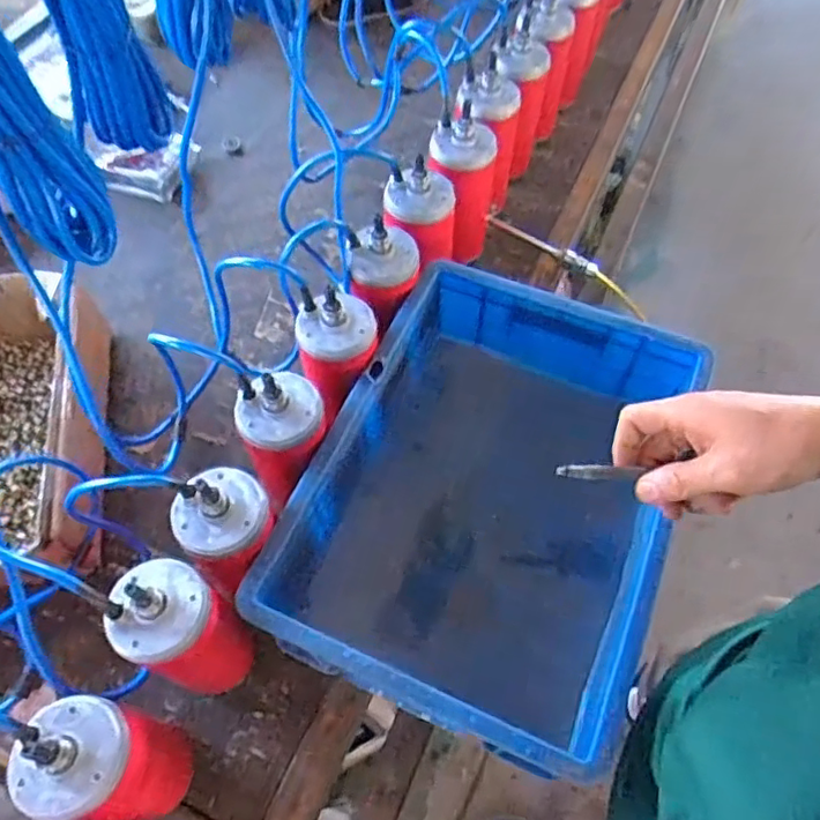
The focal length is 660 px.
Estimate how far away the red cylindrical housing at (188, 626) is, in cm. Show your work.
Edge pixels: (109, 593), (253, 660)
True span ≈ 13.2 cm
Span in the image = √((253 - 109)² + (660 - 593)²) = 159 px
Depth = focal length × true span / span in the image = 660 × 13.2 / 159 = 54.8 cm
